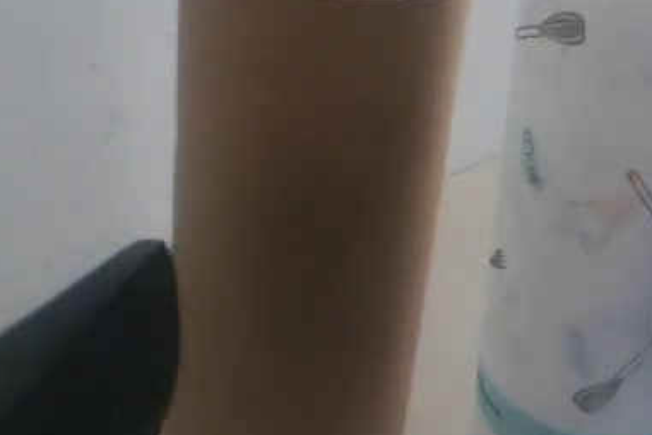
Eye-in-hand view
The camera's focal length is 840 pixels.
finger-to-paper towel roll located at (647, 35) gap (inches):
5.5
